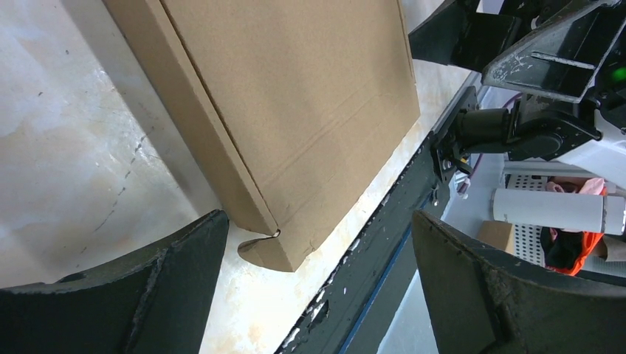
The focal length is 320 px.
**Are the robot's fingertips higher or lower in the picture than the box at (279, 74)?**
Lower.

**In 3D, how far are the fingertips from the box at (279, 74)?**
7.3 cm.

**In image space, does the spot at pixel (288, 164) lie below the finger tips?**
No.

